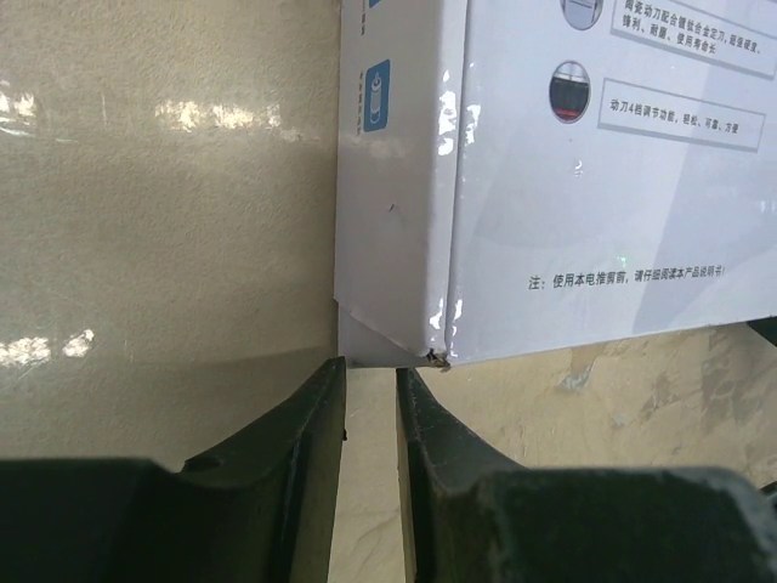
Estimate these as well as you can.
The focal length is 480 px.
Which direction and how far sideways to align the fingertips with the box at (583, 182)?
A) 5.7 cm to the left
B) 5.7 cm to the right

B

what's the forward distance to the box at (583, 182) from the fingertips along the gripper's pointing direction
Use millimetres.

22 mm

